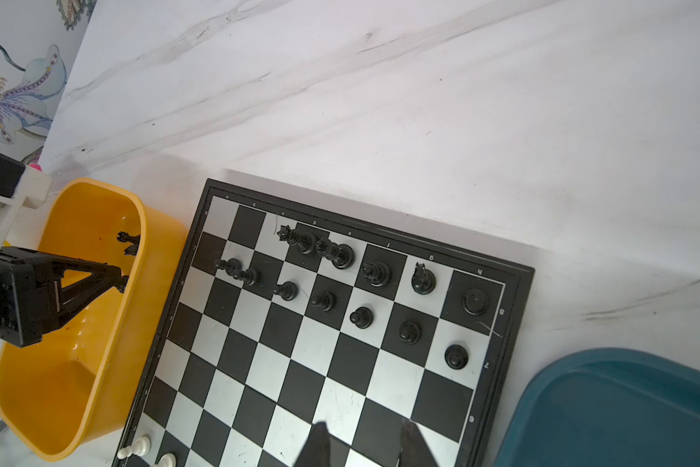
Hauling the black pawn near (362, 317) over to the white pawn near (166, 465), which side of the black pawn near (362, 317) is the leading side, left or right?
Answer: Left.
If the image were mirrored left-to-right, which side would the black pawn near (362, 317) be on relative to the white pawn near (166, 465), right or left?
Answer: Left.
